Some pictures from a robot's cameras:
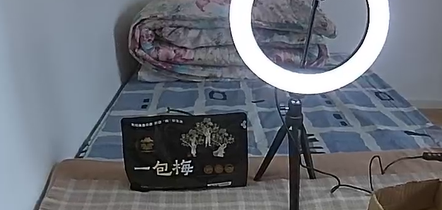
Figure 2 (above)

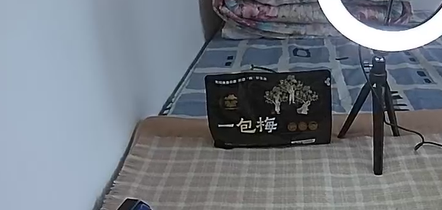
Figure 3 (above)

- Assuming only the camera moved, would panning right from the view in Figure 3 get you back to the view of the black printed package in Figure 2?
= yes
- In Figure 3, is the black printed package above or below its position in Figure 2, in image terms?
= above
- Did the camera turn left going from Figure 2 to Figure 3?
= yes
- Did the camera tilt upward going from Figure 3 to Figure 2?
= yes
